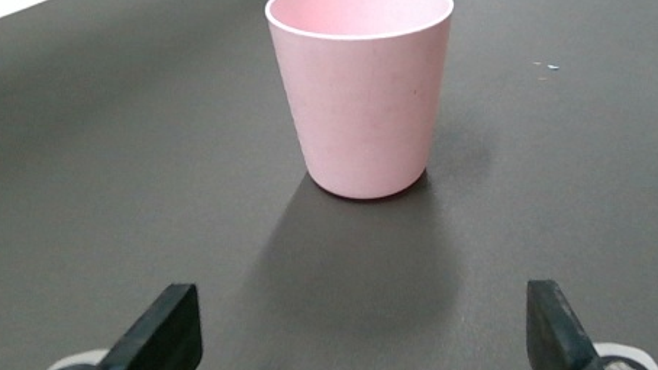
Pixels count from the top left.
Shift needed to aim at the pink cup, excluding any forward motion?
4 mm left and 82 mm up

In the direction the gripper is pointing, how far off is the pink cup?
41 mm

